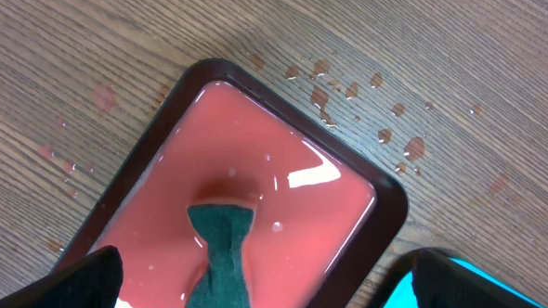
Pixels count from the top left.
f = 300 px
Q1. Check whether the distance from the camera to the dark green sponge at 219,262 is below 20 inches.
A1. Yes.

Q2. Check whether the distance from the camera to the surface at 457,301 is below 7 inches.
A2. Yes.

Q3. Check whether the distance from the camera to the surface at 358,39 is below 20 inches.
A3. Yes.

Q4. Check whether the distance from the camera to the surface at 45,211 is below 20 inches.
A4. Yes.

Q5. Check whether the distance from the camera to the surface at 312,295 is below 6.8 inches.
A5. No.

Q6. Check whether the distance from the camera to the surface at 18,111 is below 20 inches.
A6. Yes.

